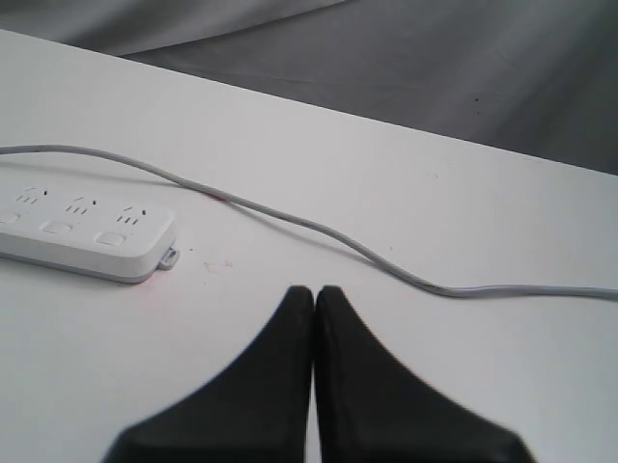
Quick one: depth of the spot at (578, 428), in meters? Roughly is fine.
0.31

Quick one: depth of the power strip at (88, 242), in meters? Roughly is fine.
0.34

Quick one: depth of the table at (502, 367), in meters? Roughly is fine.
0.34

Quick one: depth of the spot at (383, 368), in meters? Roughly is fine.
0.08

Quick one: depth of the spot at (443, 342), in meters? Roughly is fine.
0.35

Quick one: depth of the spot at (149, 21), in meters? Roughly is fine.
1.24

